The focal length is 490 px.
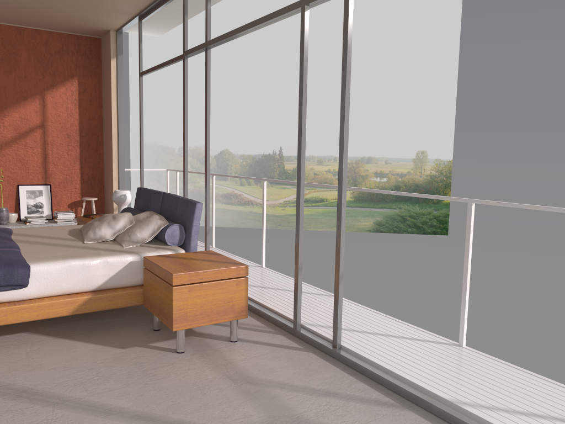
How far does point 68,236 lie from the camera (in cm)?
449

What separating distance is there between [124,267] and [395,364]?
209 centimetres

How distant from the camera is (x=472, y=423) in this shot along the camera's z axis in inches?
94.6

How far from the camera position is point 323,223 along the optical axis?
957 inches

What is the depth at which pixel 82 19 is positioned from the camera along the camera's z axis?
6.79 metres

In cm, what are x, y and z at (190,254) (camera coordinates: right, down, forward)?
(-72, 33, 381)

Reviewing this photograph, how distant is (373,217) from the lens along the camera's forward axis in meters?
24.0

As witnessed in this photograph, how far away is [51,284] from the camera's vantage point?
3450mm

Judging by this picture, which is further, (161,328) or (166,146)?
(166,146)

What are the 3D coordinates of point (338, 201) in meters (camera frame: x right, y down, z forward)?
(0.37, -0.07, 3.22)

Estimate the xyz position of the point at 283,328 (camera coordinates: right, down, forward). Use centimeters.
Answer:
(1, 90, 379)

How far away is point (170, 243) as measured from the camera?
13.5 ft

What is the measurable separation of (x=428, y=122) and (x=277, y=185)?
782 cm

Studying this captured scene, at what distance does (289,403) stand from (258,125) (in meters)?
22.2

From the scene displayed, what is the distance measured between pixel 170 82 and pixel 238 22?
14.6 feet

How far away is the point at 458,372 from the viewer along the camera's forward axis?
2932 millimetres

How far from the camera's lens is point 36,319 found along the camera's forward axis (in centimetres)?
337

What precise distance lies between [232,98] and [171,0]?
61.8 ft

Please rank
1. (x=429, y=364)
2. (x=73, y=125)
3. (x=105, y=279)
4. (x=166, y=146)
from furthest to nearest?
(x=166, y=146) → (x=73, y=125) → (x=105, y=279) → (x=429, y=364)

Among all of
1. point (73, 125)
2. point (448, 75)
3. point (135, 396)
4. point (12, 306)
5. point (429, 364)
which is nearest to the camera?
point (135, 396)

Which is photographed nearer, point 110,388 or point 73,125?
point 110,388

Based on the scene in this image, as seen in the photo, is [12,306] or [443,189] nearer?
[12,306]

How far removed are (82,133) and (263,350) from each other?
582cm
